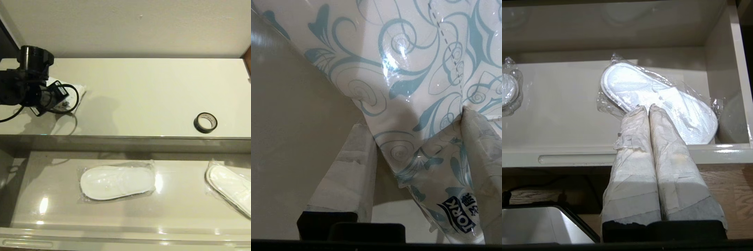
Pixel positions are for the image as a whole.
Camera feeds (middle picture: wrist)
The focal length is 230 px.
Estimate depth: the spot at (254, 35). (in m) Approximately 0.162 m
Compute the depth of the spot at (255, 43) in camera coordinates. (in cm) Approximately 16.3 cm
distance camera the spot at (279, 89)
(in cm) Approximately 16.9 cm
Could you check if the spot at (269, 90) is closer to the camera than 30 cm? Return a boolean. True
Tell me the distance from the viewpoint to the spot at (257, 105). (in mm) Approximately 169 mm
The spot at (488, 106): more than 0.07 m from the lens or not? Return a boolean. True
